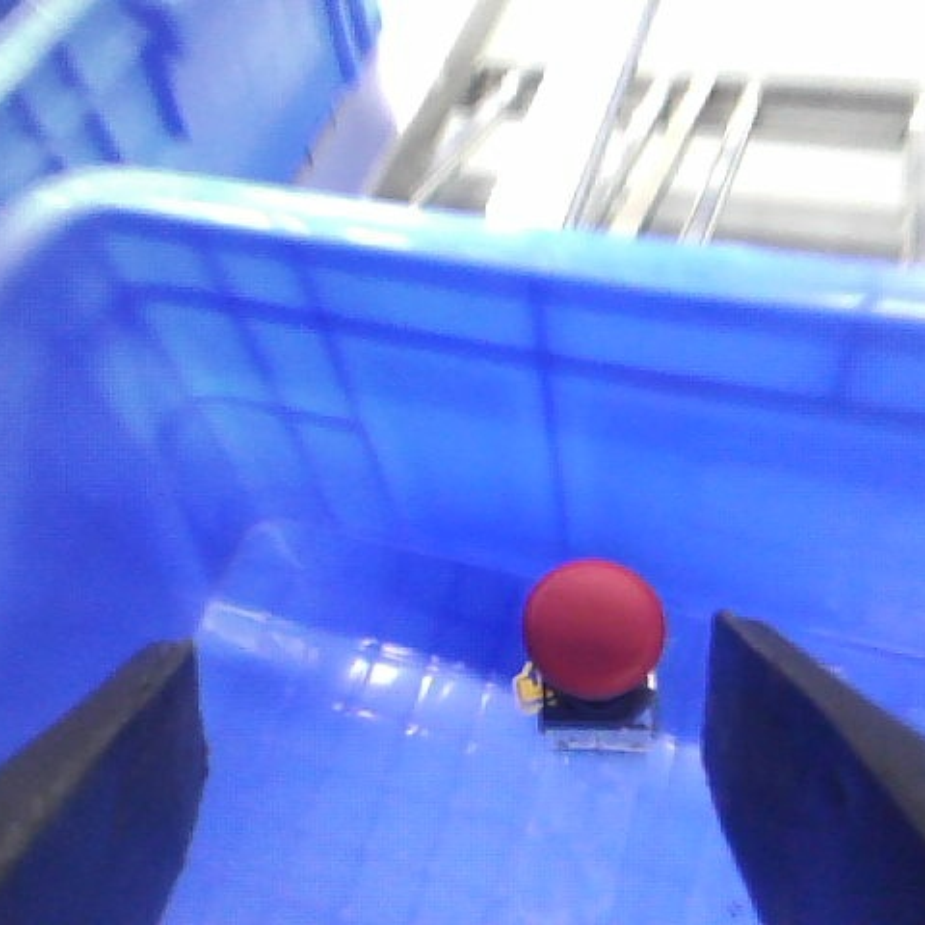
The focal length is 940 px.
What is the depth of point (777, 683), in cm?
9.6
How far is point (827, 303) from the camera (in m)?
0.191
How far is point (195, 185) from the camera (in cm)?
24.4
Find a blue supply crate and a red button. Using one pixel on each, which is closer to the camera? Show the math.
Blue supply crate: pixel (291, 428), depth ≈ 30.9 cm
Red button: pixel (596, 625), depth ≈ 24.7 cm
Comparison: 24.7 < 30.9
Answer: red button
